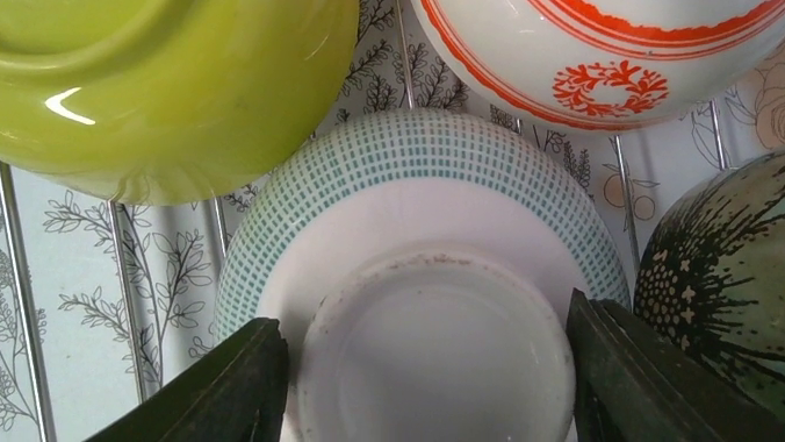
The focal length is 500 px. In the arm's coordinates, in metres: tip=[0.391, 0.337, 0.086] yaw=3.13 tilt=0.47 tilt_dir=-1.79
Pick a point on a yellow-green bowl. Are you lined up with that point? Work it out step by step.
Yellow-green bowl: pixel (138, 8)
Going straight down, the gripper lands at: (423, 344)
Error right in the picture ≈ -0.053 m
Error up in the picture ≈ 0.063 m
Picture right, in the arm's axes = (cos(yaw), sin(yaw)) = (cos(3.13), sin(3.13)) = (-1.000, 0.012)
Picture up, in the arm's axes = (-sin(yaw), cos(yaw)) = (-0.012, -1.000)
Move = error right × picture right + error up × picture up = -0.053 × (-1.000, 0.012) + 0.063 × (-0.012, -1.000) = (0.052, -0.064) m
New position = tip + move = (0.391, 0.337) + (0.052, -0.064) = (0.443, 0.273) m
Length of the move = √(0.052² + (-0.064)²) = 0.082 m
Lined up (within 0.02 m)? 0.082 ≥ 0.02, so no
